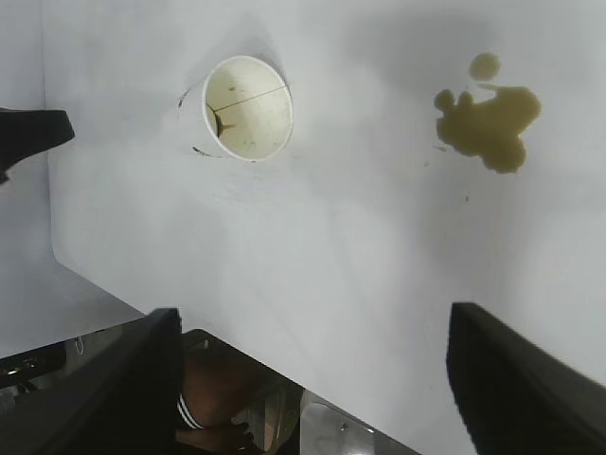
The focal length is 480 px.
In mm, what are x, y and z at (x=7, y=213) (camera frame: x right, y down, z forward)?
(-446, -5, 732)

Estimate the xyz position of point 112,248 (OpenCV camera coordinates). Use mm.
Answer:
(-243, 40, 612)

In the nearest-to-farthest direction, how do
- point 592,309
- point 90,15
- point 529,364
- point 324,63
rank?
1. point 529,364
2. point 592,309
3. point 324,63
4. point 90,15

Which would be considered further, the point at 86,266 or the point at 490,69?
the point at 86,266

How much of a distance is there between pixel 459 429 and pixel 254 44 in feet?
1.155

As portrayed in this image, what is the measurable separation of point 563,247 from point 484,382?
0.224 meters

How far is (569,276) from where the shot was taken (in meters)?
0.290

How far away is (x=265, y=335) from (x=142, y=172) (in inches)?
9.63

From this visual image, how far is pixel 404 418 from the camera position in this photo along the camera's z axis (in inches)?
14.39

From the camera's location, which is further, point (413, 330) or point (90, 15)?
point (90, 15)

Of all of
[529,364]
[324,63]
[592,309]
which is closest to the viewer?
[529,364]

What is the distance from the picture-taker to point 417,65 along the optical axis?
0.340 m

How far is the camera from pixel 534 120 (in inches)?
11.65

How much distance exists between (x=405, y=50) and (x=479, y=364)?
287 mm

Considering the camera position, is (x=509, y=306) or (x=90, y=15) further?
(x=90, y=15)

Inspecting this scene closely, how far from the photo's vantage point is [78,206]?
0.659m

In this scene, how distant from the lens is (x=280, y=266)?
434 mm

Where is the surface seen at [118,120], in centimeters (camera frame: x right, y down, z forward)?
(-22.4, -11.5, 58.5)

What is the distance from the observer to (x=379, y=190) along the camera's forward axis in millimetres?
366

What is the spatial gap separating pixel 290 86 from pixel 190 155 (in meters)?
0.147

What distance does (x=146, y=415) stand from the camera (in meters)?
0.098

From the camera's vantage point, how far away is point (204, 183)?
0.492 m
